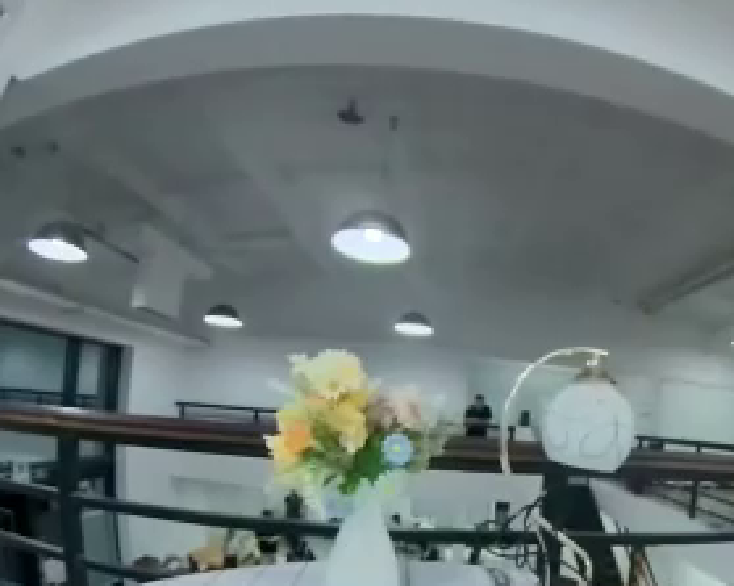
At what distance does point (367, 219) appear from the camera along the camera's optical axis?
8.448ft

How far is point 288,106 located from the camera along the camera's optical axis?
106.05 inches

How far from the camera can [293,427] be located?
42.3 centimetres

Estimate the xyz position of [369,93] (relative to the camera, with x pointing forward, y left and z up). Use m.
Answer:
(2.550, 0.036, 1.219)

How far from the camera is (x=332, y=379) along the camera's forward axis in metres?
0.438

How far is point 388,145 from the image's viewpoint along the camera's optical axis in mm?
2917

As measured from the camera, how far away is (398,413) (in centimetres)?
46.7

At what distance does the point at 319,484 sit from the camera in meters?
0.396

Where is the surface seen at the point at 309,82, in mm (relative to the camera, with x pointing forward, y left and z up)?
(2518, 389, 1252)

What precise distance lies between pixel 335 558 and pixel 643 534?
788 millimetres

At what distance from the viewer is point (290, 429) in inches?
16.62

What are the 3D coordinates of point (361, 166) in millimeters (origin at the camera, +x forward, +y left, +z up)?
(3130, 61, 925)

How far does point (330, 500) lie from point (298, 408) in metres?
0.106

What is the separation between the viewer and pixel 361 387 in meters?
0.462
